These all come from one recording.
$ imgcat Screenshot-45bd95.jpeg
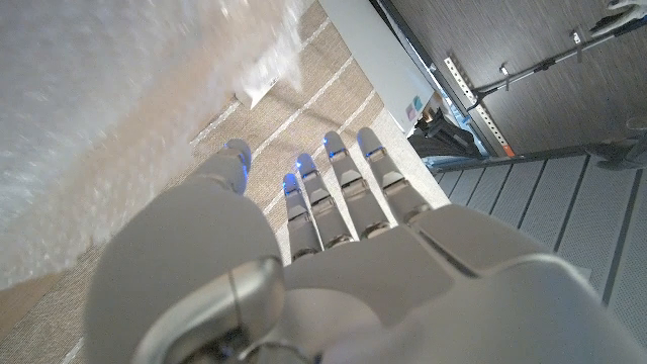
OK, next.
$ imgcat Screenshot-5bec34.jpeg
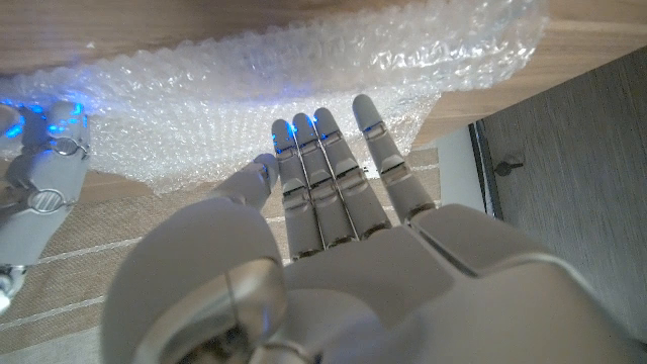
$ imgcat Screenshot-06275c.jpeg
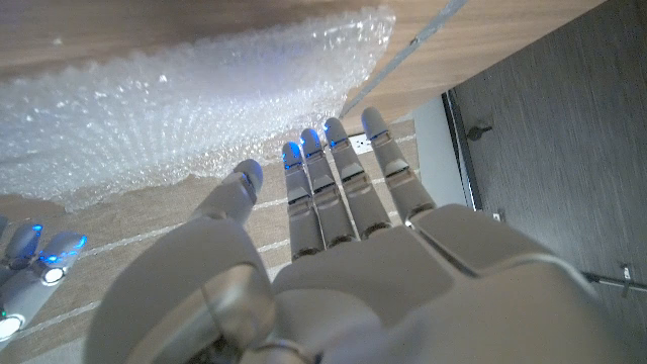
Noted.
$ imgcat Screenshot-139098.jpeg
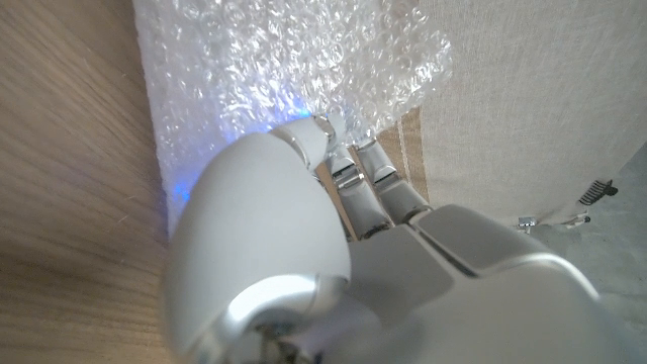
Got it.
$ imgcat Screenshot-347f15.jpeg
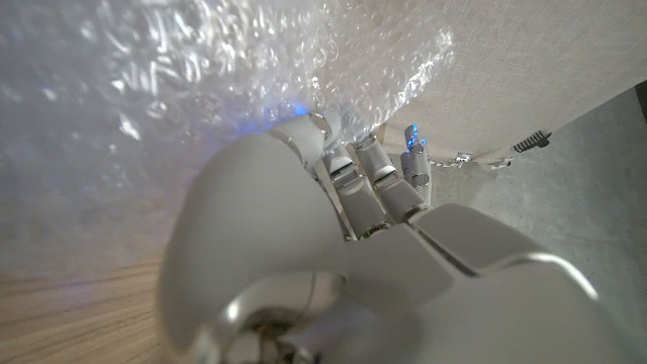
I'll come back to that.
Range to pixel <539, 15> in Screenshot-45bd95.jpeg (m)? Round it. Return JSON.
{"answer_m": 1.0}
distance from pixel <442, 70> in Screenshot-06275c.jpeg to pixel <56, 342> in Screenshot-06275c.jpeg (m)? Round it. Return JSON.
{"answer_m": 0.9}
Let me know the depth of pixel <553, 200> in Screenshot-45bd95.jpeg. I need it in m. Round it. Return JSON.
{"answer_m": 1.3}
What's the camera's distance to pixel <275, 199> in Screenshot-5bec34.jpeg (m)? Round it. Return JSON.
{"answer_m": 0.6}
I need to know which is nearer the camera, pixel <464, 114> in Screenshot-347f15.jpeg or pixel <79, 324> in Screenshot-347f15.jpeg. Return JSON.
{"answer": "pixel <79, 324> in Screenshot-347f15.jpeg"}
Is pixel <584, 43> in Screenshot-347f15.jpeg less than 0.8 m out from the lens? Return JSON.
{"answer": true}
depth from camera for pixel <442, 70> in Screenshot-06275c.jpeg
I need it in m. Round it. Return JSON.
{"answer_m": 0.3}
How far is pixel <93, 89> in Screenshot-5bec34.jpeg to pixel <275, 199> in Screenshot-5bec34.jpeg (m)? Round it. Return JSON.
{"answer_m": 0.5}
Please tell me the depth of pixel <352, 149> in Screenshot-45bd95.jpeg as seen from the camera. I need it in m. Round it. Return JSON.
{"answer_m": 0.7}
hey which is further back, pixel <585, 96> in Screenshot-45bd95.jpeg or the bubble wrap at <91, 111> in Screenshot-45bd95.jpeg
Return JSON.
{"answer": "pixel <585, 96> in Screenshot-45bd95.jpeg"}
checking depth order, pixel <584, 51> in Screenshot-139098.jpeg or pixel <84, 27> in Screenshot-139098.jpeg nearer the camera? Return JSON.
{"answer": "pixel <84, 27> in Screenshot-139098.jpeg"}
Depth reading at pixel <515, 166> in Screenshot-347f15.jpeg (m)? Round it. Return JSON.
{"answer_m": 1.0}
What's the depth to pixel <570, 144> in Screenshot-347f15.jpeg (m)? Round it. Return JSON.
{"answer_m": 1.0}
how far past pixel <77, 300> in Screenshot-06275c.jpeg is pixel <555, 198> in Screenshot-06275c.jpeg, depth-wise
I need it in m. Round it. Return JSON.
{"answer_m": 0.7}
